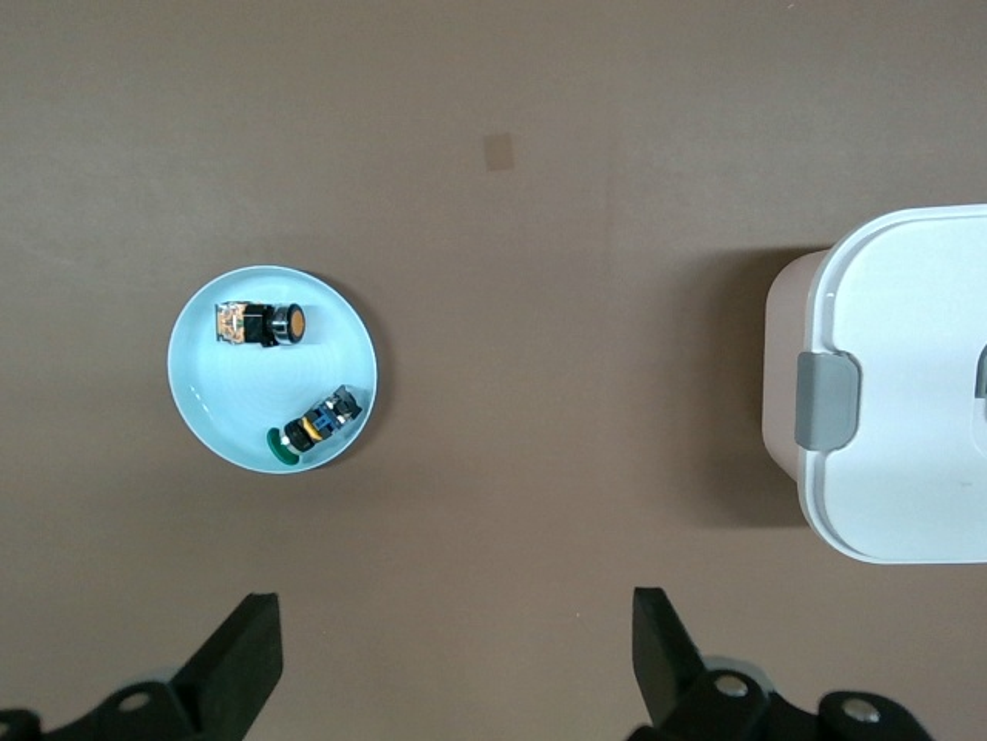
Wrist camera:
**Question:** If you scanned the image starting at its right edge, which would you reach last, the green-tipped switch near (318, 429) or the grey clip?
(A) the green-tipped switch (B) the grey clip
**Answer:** (A) the green-tipped switch

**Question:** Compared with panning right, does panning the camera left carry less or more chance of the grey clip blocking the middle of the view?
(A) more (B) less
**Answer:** (B) less

